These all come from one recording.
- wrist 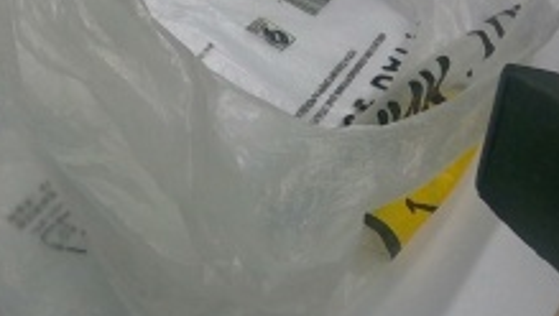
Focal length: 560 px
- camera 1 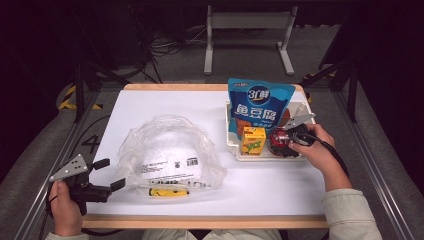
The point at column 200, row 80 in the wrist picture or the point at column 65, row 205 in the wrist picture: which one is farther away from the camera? The point at column 65, row 205 in the wrist picture
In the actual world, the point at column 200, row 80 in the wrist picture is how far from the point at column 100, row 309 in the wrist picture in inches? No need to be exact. Approx. 4 inches
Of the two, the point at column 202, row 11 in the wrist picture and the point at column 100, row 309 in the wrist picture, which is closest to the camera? The point at column 100, row 309 in the wrist picture
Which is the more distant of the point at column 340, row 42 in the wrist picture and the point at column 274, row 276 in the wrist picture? The point at column 340, row 42 in the wrist picture
